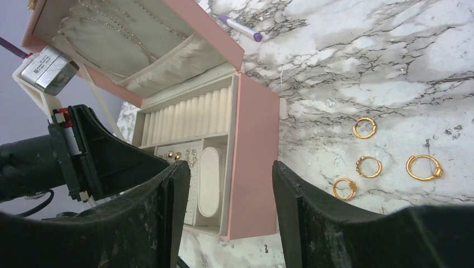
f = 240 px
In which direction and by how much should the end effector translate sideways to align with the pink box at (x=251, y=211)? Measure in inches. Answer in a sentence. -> The lateral shift required before the jaws line up with the pink box at (x=251, y=211) is 0.7 inches right.
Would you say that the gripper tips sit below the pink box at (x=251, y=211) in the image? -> No.
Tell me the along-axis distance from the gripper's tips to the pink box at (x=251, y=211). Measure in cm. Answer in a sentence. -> The approach depth from the fingertips to the pink box at (x=251, y=211) is about 1.8 centimetres.
